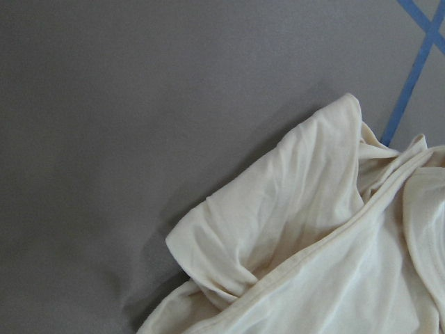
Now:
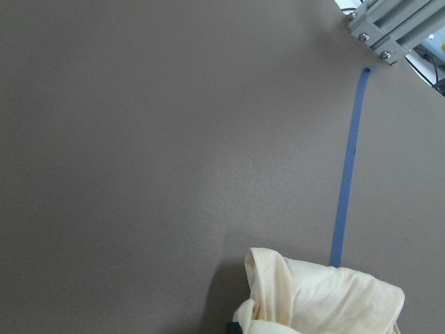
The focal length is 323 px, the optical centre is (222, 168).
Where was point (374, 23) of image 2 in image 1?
out of view
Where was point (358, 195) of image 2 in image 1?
out of view
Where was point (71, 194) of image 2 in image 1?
out of view
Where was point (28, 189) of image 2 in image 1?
out of view
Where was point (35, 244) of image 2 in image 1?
out of view
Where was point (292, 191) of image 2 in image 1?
out of view
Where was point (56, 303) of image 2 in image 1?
out of view
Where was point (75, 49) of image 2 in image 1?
out of view
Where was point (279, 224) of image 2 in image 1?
out of view
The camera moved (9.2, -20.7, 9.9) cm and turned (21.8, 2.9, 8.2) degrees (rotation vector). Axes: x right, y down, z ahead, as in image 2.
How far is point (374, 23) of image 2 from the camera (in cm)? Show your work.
Same point in image 1: out of view, so can't triangulate
Depth ≈ 32.4 cm
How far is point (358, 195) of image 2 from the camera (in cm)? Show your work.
Same point in image 1: out of view, so can't triangulate
Depth ≈ 27.0 cm
